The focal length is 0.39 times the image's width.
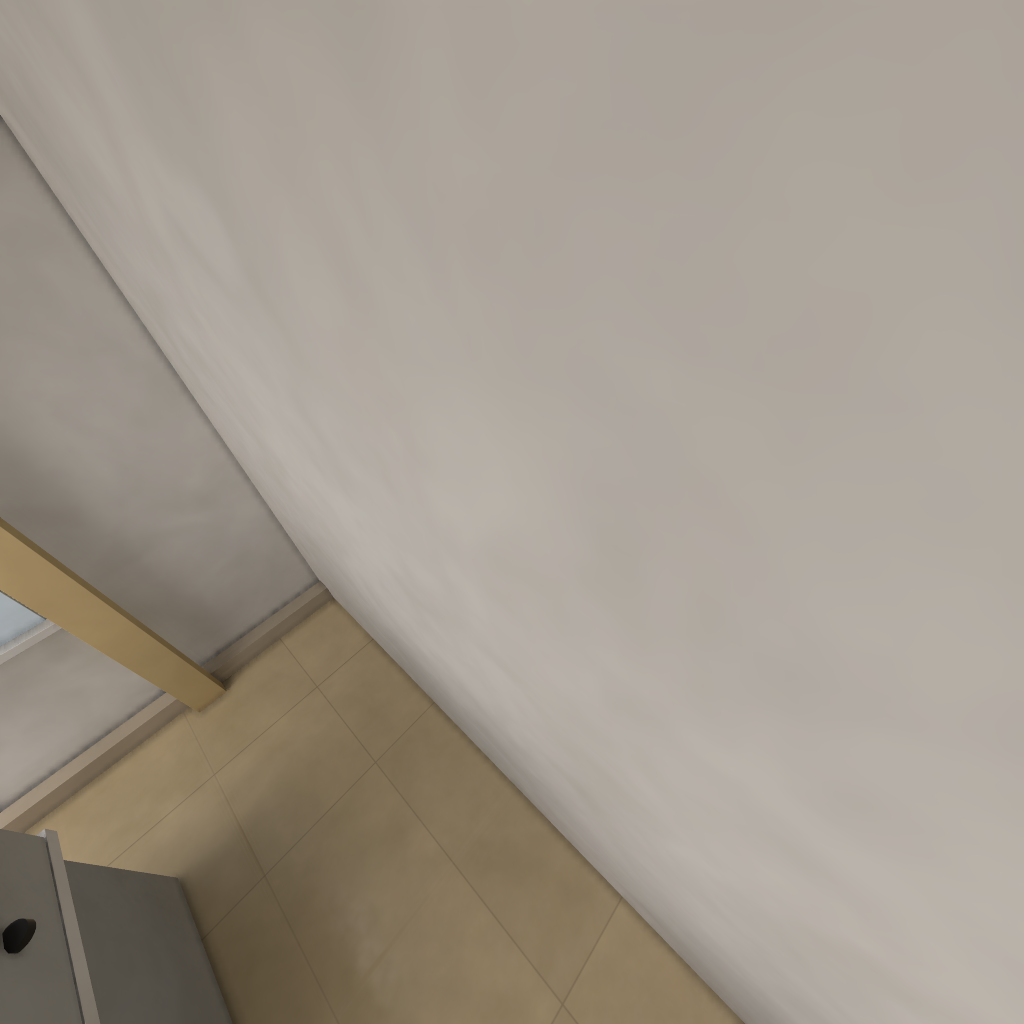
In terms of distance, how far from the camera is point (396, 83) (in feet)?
0.977

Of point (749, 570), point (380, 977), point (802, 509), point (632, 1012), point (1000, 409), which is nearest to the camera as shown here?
point (1000, 409)

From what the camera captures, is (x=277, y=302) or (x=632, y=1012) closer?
(x=277, y=302)

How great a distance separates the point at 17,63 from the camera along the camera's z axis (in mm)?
871

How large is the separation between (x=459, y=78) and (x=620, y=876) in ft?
6.712

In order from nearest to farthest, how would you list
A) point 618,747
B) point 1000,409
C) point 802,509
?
point 1000,409, point 802,509, point 618,747

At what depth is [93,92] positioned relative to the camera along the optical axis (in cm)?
68.3

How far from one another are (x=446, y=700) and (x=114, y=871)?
1368mm

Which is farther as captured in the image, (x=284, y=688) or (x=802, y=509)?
(x=284, y=688)

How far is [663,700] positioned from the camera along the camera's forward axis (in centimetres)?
54.9

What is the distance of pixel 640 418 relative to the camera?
0.320 m

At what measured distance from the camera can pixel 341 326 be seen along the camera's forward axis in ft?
1.847

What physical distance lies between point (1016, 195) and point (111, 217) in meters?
1.620

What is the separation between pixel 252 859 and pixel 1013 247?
282.2 cm

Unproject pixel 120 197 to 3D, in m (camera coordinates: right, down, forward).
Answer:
(-0.836, -0.672, 0.918)

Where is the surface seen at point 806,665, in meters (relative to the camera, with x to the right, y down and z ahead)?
(0.238, 0.124, 0.348)

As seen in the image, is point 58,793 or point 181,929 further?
point 58,793

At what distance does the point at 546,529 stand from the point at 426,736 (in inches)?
85.50

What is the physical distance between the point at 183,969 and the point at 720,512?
2.534 m

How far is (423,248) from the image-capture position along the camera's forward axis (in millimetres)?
374

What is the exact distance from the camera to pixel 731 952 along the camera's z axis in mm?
1059

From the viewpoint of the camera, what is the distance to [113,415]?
1771mm

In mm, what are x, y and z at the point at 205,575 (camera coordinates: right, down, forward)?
(-1673, 347, 2347)
